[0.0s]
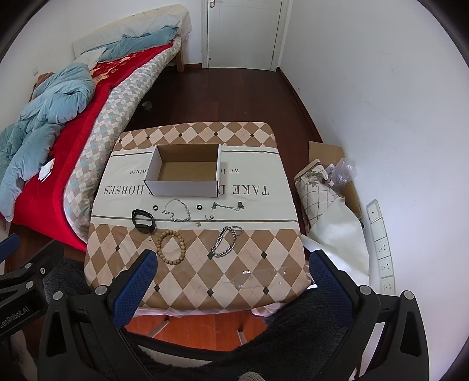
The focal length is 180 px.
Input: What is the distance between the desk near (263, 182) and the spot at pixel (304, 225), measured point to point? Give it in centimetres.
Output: 45.8 cm.
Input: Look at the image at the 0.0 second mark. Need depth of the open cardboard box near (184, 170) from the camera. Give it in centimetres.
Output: 49.9 cm.
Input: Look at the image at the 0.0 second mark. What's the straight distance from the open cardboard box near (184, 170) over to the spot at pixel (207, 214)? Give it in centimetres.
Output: 15.5 cm.
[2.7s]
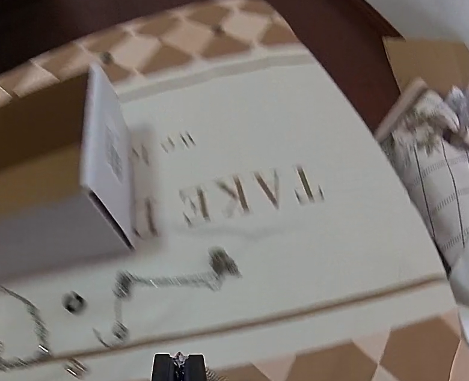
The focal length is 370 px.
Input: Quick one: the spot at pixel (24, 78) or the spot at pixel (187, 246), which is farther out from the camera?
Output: The spot at pixel (24, 78).
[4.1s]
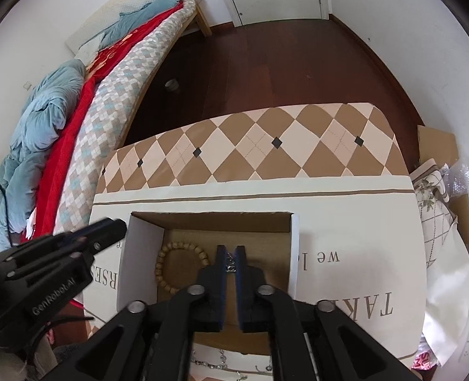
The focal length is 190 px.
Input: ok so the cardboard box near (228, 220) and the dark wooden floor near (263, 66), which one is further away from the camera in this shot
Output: The dark wooden floor.
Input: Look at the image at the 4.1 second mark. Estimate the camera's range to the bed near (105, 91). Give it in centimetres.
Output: 50.4 cm.
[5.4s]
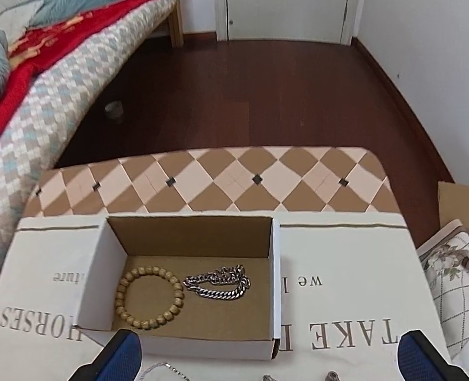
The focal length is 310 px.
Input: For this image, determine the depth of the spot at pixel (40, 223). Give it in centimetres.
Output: 40.4 cm.
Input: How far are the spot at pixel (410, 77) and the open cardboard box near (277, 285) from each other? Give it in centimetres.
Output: 142.5 cm.
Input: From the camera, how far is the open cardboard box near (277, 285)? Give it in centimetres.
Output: 24.3 cm.
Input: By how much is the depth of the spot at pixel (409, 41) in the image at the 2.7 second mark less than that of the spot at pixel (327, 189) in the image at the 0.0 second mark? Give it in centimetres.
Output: 14.1 cm.
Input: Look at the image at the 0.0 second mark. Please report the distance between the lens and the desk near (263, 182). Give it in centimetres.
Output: 49.5 cm.
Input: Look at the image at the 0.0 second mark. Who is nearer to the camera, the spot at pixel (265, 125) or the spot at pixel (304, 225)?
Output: The spot at pixel (265, 125).
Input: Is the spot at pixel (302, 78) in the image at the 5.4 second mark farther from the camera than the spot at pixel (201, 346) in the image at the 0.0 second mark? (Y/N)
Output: Y.
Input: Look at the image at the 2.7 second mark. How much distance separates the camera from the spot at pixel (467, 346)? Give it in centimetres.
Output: 18.7 cm.
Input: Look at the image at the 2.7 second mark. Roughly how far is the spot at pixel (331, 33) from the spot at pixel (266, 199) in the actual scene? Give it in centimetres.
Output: 108.2 cm.
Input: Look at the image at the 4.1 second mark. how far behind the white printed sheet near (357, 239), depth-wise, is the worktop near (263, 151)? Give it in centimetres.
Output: 7.5 cm.
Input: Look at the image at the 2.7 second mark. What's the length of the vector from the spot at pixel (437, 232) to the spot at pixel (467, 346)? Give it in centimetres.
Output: 39.4 cm.
